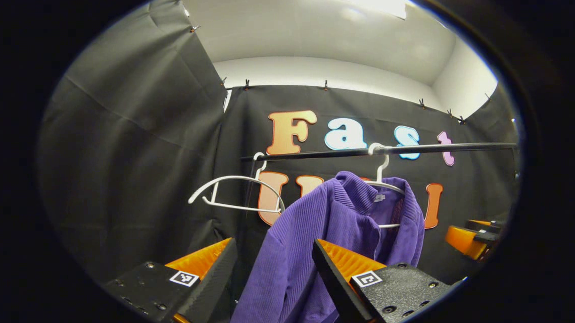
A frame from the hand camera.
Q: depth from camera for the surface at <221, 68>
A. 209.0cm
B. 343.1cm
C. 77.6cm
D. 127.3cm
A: A. 209.0cm
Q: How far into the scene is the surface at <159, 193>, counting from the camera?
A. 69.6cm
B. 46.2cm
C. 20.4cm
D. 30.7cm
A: B. 46.2cm
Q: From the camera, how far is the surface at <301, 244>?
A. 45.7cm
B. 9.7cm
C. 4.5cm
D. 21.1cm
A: D. 21.1cm
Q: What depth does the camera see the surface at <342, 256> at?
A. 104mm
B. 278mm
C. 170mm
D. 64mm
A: A. 104mm
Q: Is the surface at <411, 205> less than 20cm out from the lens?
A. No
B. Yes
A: A. No
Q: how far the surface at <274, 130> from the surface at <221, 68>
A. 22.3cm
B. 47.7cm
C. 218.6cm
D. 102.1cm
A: C. 218.6cm
